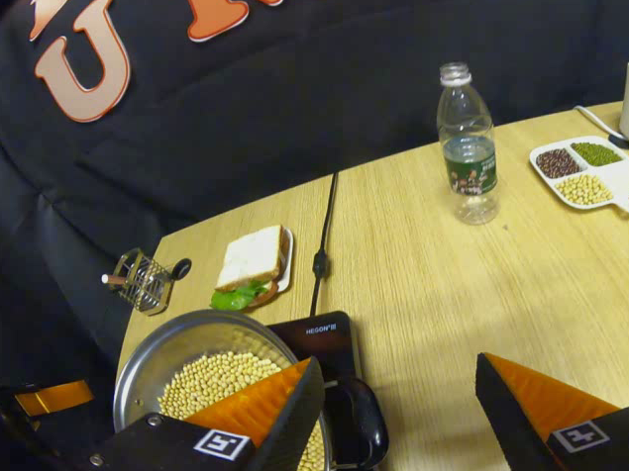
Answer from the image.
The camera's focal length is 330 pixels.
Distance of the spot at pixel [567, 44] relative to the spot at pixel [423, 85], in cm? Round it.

34 cm

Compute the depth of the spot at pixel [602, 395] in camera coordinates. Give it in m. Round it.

0.16 m

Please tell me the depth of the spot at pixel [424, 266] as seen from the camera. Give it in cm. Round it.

37 cm

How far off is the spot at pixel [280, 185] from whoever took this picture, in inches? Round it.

28 in

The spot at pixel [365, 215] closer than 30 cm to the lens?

No

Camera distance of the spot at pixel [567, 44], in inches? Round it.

14 in

